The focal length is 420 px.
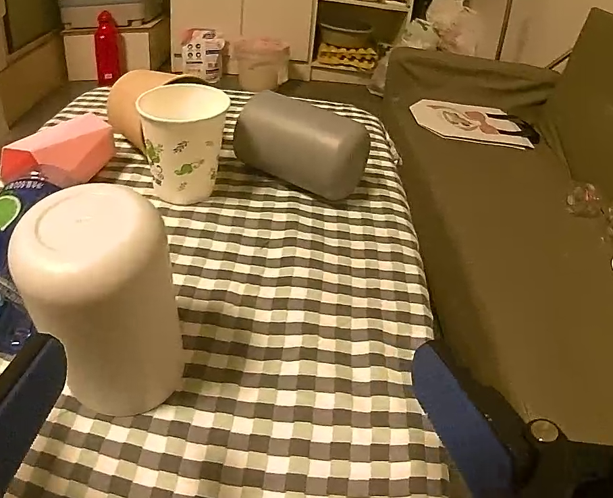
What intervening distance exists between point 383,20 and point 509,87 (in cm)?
115.5

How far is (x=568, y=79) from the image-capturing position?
977 millimetres

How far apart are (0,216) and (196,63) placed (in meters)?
1.867

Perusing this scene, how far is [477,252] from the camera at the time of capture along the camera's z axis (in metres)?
0.673

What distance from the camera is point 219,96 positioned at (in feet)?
1.015

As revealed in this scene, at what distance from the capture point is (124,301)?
0.144 metres

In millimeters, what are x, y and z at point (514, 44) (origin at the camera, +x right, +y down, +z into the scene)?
(908, -818, 1444)

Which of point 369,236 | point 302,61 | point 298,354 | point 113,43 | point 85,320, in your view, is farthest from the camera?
point 302,61

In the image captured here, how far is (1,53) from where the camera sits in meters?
1.230

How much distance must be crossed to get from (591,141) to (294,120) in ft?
3.108

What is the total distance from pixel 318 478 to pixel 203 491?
5.6cm

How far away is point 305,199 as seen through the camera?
0.354 metres

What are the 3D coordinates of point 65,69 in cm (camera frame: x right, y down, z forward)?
(-124.0, -93.6, 176.6)

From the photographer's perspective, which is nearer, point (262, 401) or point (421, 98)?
point (262, 401)

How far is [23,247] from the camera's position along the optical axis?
13.5cm

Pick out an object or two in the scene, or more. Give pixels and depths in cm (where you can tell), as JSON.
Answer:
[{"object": "grey cup", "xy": [302, 154], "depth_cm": 33.1}, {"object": "tan cup", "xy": [127, 109]}, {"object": "pink faceted cup", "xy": [59, 157]}, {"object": "desk", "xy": [295, 306], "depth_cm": 26.4}]

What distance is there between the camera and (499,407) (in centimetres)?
7.6

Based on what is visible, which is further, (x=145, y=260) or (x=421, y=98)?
(x=421, y=98)
